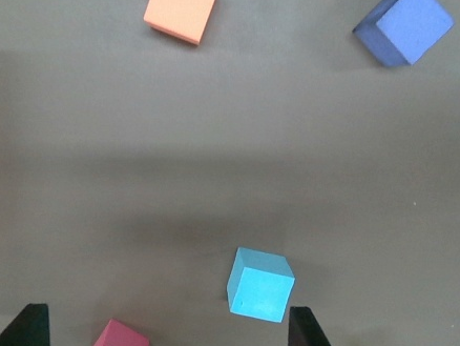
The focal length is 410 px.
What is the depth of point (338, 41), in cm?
46.5
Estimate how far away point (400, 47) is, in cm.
40.9
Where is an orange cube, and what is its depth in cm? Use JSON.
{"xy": [180, 4], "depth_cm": 39.4}
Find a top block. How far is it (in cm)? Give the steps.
Position in the image: (409, 20)
Endpoints: (381, 2), (426, 49)
Size in the image = √((426 - 381)² + (49 - 2)²) = 65 px
Actual size ≈ 6.9 cm
Depth = focal length × actual size / size in the image = 410 × 6.9 / 65 = 43.5 cm
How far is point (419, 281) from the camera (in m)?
0.53
